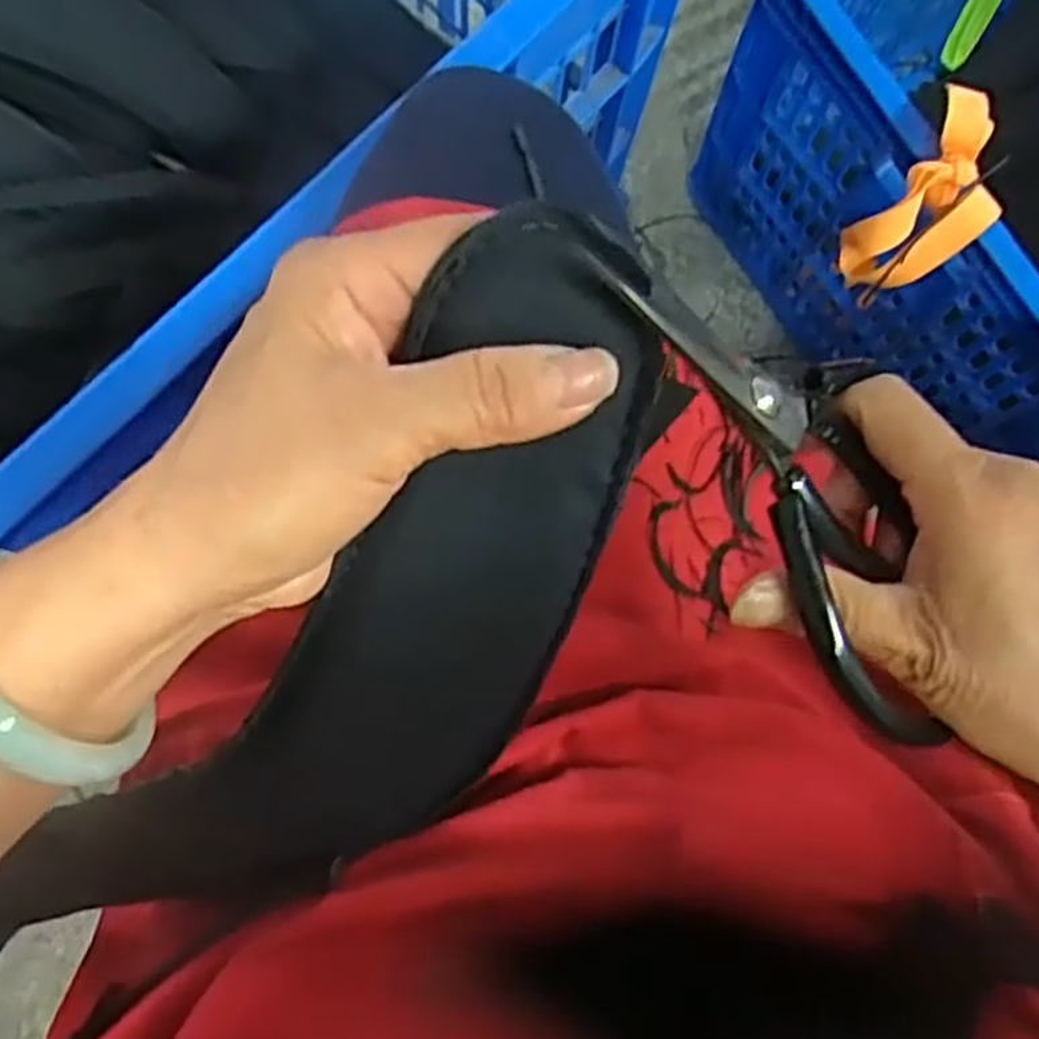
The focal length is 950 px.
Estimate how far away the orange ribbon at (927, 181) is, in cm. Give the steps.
Endpoints: (986, 95), (847, 288)
Physical span ≈ 14.9 cm
Span in the image = √((986 − 847)² + (288 − 95)²) = 238 px
Distance from the camera = focal length × physical span ÷ span in the image = 950 × 14.9 ÷ 238 = 59.5 cm
